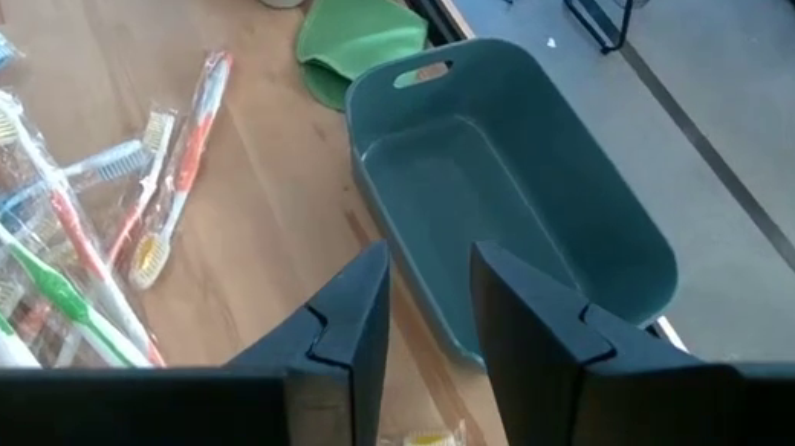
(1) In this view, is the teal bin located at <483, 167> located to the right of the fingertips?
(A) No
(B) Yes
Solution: B
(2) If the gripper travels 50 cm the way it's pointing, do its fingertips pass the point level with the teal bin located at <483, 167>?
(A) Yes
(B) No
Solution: A
